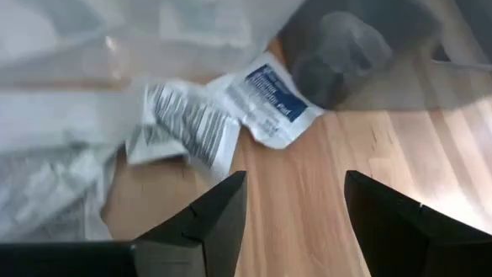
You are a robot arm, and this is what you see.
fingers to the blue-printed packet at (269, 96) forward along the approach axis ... 6 centimetres
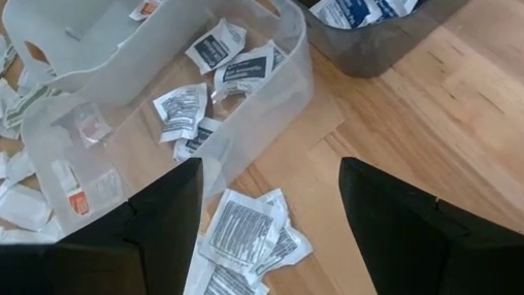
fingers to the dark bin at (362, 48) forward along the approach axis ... 11 centimetres
